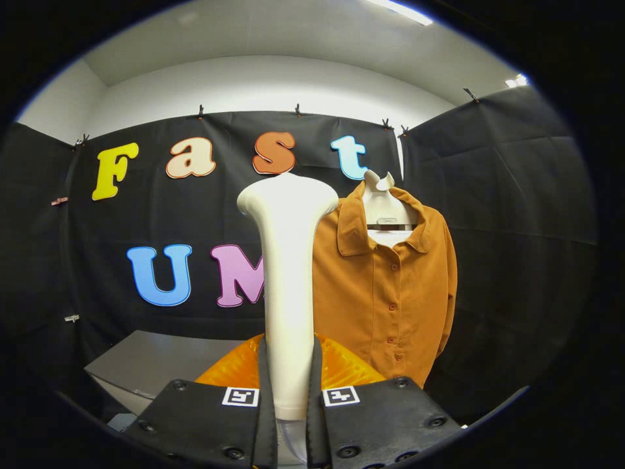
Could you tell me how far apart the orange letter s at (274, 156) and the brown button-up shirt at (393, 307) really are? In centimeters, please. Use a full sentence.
Between the orange letter s at (274, 156) and the brown button-up shirt at (393, 307), the distance is 83.7 centimetres.
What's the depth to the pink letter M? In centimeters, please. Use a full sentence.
The pink letter M appears at a camera distance of 86.2 centimetres.
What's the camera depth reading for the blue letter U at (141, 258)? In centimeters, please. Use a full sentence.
The distance from the camera to the blue letter U at (141, 258) is 74.2 centimetres.
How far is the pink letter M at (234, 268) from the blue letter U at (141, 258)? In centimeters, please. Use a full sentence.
The distance separating the pink letter M at (234, 268) and the blue letter U at (141, 258) is roughly 41.9 centimetres.
